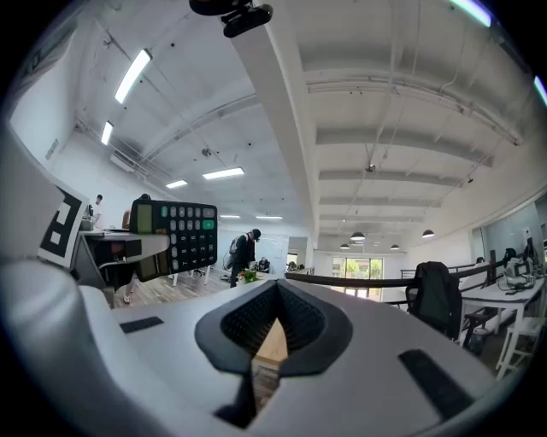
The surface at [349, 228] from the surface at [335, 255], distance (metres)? 1.88m
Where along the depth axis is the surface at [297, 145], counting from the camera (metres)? 1.11m
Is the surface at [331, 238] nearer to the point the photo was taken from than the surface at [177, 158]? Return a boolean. false
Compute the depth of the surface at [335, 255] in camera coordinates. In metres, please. 7.34m
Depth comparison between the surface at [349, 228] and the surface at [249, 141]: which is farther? the surface at [349, 228]
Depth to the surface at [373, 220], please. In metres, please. 5.63m
